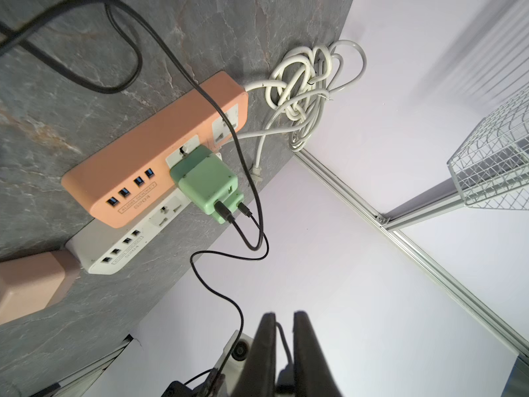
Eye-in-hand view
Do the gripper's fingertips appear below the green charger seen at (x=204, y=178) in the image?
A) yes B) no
A)
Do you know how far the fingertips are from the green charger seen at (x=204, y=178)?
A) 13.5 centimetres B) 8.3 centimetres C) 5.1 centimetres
A)
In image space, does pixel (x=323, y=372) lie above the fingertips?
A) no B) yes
A)
